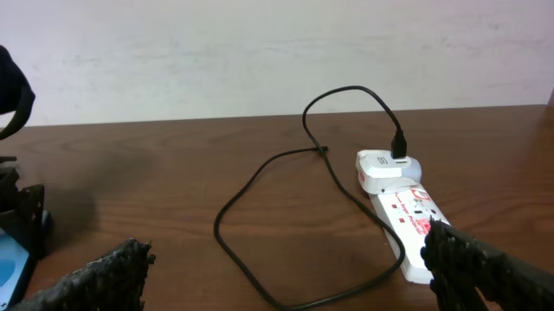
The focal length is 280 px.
With pixel (422, 266) as zero, what's the depth of pixel (112, 233)? Answer: About 254 millimeters further away.
What's the depth to pixel (169, 211)? Answer: Maybe 370 millimeters.
Work out how far pixel (511, 98) is from the camera's viewpoint. Answer: It's 581 millimeters away.
what is distance of pixel (290, 242) to the camera Answer: I'd estimate 313 millimeters.
Depth estimate for pixel (168, 184), please. Answer: Estimated at 422 millimeters.
How far off is pixel (36, 148) from whoever took this picture? Answer: Roughly 550 millimeters.
